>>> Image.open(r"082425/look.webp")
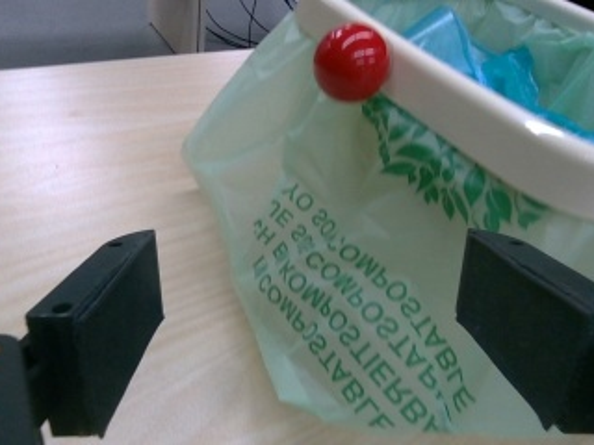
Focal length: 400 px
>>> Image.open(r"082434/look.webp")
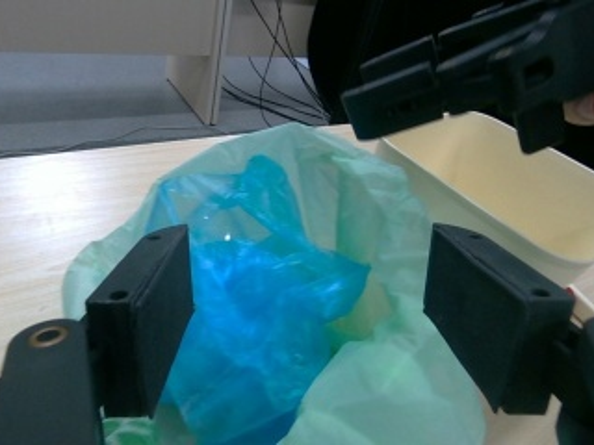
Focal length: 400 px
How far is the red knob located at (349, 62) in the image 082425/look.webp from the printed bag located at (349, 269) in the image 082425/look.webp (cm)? approximately 8.0 cm
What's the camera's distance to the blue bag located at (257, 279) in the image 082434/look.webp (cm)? approximately 19.6 cm
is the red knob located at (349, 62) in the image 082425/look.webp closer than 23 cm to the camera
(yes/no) yes
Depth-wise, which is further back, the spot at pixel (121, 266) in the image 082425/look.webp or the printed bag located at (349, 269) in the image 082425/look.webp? the printed bag located at (349, 269) in the image 082425/look.webp
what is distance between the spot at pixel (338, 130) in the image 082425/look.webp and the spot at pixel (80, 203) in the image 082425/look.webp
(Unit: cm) approximately 18.1 cm
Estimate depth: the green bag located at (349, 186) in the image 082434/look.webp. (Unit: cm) approximately 20.6 cm
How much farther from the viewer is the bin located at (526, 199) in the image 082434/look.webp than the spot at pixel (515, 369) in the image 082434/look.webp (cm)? approximately 28.9 cm
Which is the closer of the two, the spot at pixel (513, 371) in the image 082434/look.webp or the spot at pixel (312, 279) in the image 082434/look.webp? the spot at pixel (513, 371) in the image 082434/look.webp
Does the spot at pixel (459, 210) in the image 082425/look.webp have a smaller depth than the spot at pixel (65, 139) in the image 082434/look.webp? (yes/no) yes
